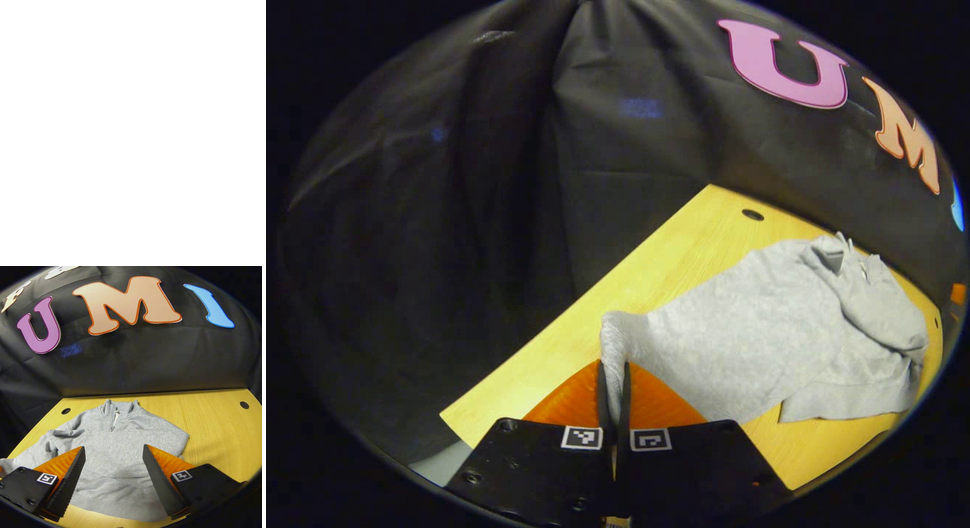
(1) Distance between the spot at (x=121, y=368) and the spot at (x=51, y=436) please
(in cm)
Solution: 42.1 cm
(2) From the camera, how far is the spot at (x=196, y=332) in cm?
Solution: 34.5 cm
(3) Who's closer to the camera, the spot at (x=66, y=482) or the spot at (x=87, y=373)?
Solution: the spot at (x=66, y=482)
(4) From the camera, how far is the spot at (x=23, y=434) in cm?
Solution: 62.7 cm
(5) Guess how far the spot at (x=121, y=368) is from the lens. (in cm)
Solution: 49.5 cm
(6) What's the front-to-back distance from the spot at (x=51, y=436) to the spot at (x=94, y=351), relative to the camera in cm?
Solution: 12.3 cm
